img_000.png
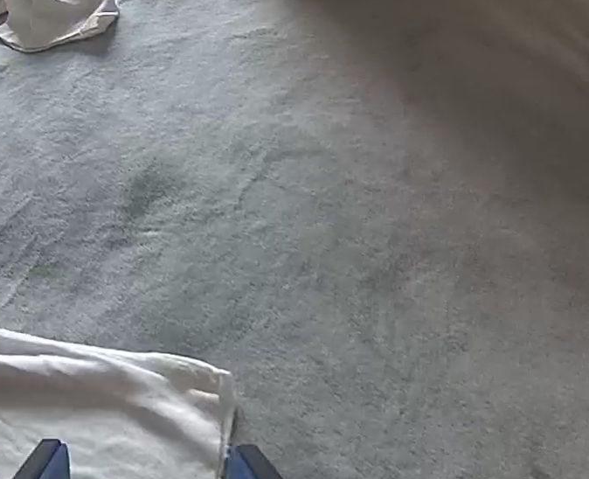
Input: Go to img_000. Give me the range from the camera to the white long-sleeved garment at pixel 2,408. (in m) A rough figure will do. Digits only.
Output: 0.20
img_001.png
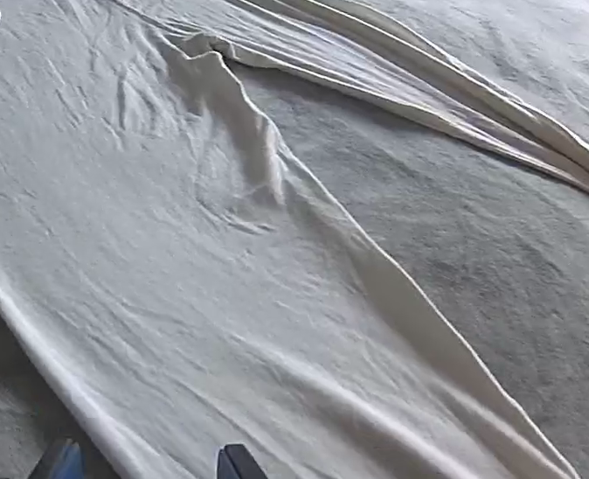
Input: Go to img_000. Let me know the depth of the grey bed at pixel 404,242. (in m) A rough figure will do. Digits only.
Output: 0.24
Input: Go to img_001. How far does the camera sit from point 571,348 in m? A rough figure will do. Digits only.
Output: 0.30
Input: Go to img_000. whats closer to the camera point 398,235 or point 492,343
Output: point 492,343
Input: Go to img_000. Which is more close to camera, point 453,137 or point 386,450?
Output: point 386,450
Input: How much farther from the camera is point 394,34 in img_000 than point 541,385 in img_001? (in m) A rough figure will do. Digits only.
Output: 0.05
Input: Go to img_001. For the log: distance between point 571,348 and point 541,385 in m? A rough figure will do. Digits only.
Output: 0.04
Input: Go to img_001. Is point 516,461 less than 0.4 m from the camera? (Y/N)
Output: Y.
